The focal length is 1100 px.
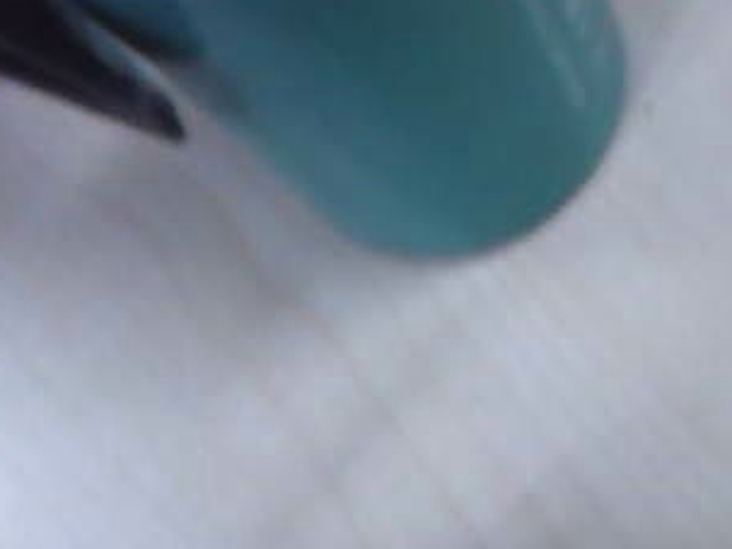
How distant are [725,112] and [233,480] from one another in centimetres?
7.8

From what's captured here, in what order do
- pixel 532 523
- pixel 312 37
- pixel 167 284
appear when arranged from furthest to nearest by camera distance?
1. pixel 167 284
2. pixel 532 523
3. pixel 312 37

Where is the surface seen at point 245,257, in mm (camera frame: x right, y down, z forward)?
(-16, -2, 154)

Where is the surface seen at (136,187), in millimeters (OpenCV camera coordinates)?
(-33, -13, 166)

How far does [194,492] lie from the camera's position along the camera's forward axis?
145 millimetres

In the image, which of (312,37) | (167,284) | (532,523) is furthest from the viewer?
(167,284)

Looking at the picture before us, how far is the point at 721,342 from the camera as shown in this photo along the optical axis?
123 millimetres

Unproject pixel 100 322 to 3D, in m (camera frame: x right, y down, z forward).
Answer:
(-0.037, 0.007, 0.161)

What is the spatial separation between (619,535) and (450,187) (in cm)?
4.3

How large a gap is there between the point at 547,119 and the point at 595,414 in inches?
1.37

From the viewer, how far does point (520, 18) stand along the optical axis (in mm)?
108

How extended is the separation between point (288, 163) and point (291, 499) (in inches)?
1.74

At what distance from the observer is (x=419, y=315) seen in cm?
14.1

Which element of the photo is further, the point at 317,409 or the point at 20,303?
the point at 20,303

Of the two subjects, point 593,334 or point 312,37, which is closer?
point 312,37

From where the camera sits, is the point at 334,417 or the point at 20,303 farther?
the point at 20,303

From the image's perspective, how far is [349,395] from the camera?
141 millimetres

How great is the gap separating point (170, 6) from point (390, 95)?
0.023 m

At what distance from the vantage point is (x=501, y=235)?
134 mm

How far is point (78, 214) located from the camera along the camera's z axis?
0.169 m

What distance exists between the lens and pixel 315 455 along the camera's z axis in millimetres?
140

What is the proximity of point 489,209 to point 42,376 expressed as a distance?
71 millimetres

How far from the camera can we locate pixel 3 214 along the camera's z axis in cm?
17.5
